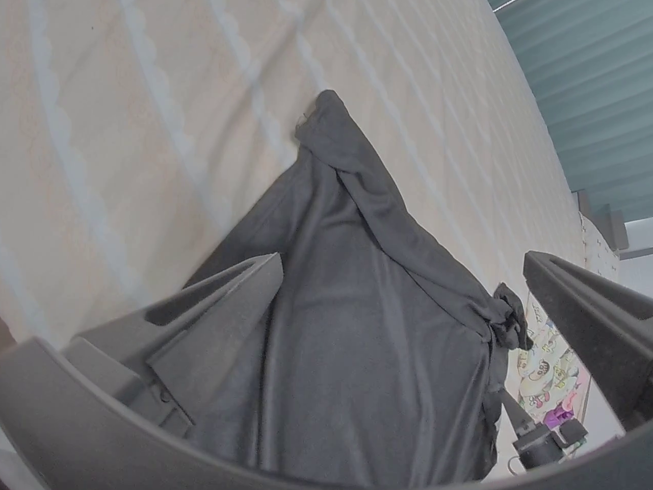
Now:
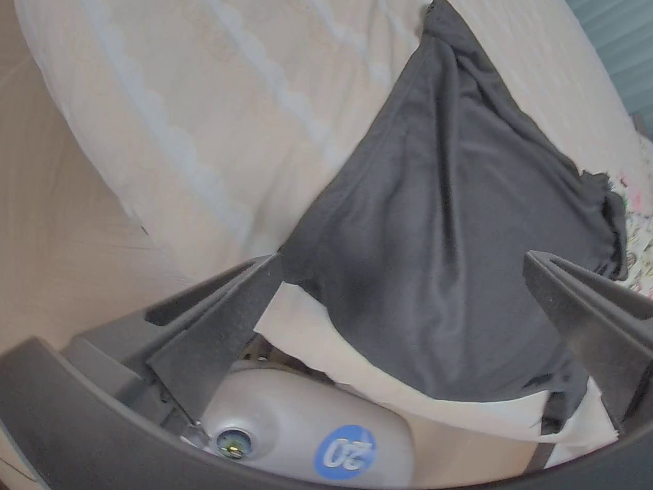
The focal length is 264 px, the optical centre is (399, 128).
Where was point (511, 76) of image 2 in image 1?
[423, 186]
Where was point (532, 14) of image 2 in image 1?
[479, 99]
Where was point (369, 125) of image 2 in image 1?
[190, 276]
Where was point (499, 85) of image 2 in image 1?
[392, 209]
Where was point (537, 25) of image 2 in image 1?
[480, 112]
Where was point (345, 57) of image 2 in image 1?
[178, 187]
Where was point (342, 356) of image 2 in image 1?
out of view
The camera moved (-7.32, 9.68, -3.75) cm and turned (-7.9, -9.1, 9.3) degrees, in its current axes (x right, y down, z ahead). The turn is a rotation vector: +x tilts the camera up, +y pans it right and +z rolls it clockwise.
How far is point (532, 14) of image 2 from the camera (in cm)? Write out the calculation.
Same point in image 1: (479, 99)
Lens distortion: too large to triangulate
Estimated depth ≈ 56.7 cm
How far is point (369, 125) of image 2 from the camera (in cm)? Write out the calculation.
Same point in image 1: (190, 276)
Lens distortion: too large to triangulate
Estimated depth ≈ 19.8 cm
